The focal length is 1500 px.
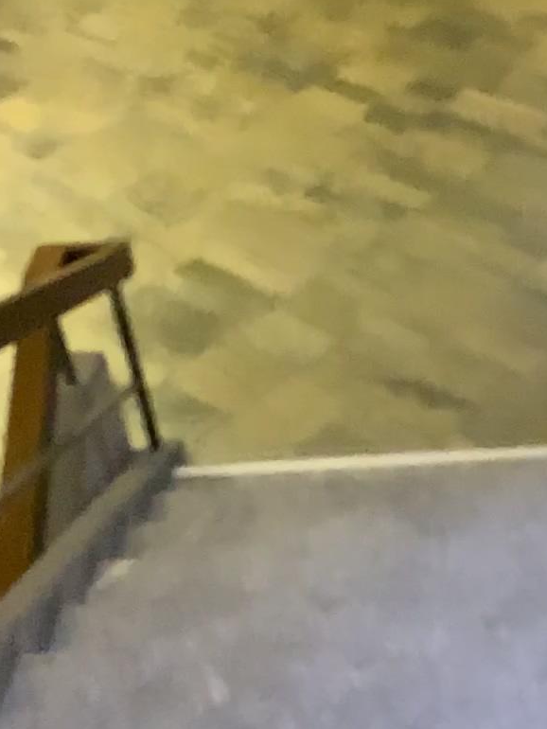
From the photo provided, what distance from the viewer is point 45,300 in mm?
3899

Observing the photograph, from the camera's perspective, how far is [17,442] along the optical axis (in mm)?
3819

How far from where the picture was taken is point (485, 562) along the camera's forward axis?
13.7ft

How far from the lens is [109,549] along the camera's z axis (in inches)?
179

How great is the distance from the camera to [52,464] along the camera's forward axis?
16.0 feet

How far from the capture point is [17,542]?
3931mm

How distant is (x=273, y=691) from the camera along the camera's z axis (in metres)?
3.46

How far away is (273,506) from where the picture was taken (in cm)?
493
